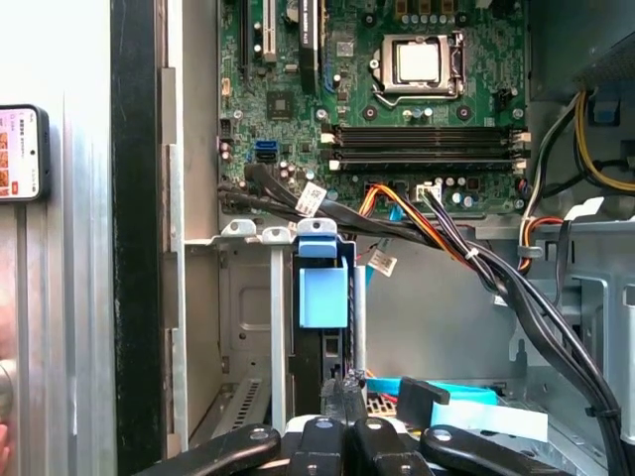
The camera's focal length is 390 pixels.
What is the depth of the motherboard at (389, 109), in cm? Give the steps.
Actual span ≈ 24.1 cm
Opposite edges: (220, 109), (524, 109)
Span in pixels = 524 − 220 = 304 px
Depth = focal length × actual span / span in pixels = 390 × 24.1 / 304 = 30.9 cm
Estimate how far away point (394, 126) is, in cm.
30.9
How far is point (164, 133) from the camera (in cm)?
15.8
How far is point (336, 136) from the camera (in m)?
0.29
